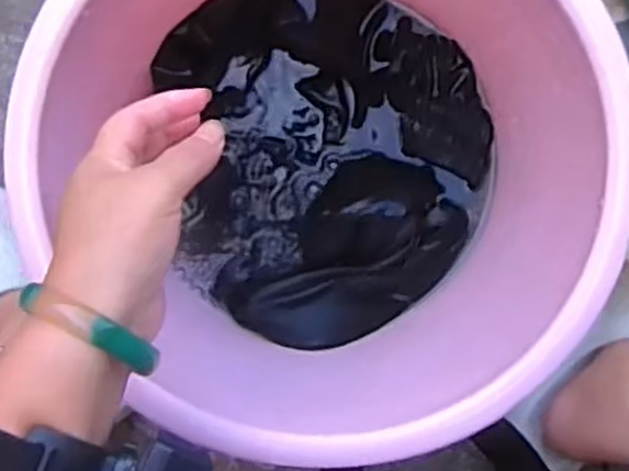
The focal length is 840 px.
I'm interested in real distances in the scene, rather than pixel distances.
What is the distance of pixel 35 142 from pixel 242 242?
8.22 inches

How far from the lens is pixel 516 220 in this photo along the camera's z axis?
574 millimetres

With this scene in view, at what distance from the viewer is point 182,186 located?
0.354m

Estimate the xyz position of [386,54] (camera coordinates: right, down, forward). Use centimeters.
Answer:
(5.1, -12.9, 59.6)

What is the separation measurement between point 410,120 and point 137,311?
0.316 meters

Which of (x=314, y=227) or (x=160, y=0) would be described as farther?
(x=314, y=227)

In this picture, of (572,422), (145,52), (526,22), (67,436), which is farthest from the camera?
(572,422)

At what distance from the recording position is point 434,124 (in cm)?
59.9

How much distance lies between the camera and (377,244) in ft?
1.970

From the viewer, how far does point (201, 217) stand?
62.6cm

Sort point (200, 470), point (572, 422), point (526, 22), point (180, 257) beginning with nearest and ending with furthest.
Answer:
point (200, 470)
point (526, 22)
point (180, 257)
point (572, 422)

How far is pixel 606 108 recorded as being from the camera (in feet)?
1.461

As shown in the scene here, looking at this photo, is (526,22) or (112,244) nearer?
(112,244)

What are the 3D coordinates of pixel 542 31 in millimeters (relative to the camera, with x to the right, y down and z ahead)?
(129, -116, 477)

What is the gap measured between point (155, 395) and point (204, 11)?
26.5 centimetres

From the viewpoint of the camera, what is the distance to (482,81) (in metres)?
0.602

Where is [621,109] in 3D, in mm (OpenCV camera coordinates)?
(161, -66, 442)

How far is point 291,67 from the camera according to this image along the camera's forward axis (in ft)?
1.976

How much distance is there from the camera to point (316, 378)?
1.766 feet

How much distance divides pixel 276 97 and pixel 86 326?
0.315 metres

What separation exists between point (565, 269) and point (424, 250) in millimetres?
159

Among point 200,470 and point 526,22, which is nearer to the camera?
point 200,470

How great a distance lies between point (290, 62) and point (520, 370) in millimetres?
278
